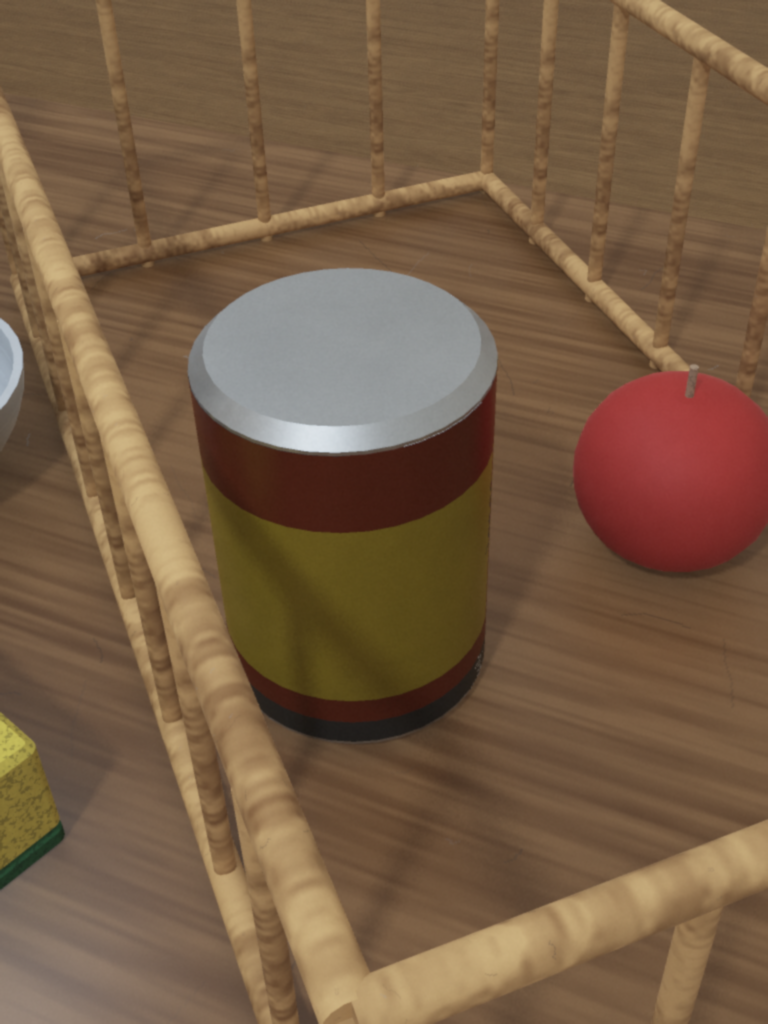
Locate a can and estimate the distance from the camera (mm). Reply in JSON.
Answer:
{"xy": [350, 496], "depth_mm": 281}

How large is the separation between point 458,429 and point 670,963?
0.426 ft

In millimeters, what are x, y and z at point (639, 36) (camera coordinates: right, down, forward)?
(591, -1100, 2898)

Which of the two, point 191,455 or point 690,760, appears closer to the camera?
point 690,760

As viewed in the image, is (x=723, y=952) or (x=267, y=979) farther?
(x=723, y=952)

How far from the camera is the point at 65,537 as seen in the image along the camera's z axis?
0.411 metres

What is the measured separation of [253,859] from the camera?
21.6cm

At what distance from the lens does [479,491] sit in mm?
305

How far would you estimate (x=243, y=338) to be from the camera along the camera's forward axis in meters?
0.299

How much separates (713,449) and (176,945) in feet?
0.641

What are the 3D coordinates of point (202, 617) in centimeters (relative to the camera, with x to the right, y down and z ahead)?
(-3.0, 1.8, 20.9)

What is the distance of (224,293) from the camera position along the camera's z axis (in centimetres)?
52.0

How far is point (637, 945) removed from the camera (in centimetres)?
29.9

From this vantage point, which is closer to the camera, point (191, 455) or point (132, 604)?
point (132, 604)

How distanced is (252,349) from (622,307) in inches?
9.13

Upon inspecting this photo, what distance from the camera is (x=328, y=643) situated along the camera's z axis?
31.4 centimetres

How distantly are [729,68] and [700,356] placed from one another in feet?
0.414

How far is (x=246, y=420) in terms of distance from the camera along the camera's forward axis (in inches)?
10.94
